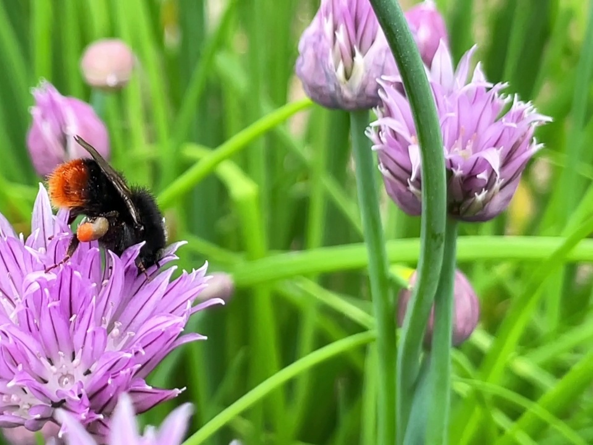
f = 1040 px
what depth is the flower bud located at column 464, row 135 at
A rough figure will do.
about 13 cm
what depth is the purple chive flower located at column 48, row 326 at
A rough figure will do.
about 13 cm
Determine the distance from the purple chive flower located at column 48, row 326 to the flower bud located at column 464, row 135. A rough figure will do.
about 6 cm
